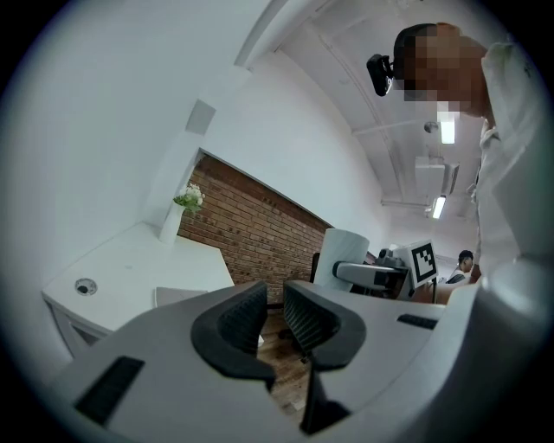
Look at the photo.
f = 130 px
distant one of point x=381, y=171, point x=235, y=193: Point x=381, y=171.
distant one of point x=324, y=265, point x=365, y=206: Point x=365, y=206.
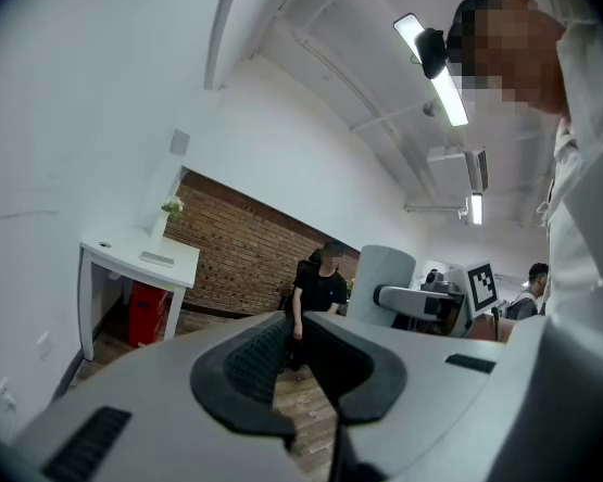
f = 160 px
distant one of point x=385, y=244, point x=318, y=176: Point x=385, y=244.
distant one of point x=347, y=110, point x=326, y=256: Point x=347, y=110.
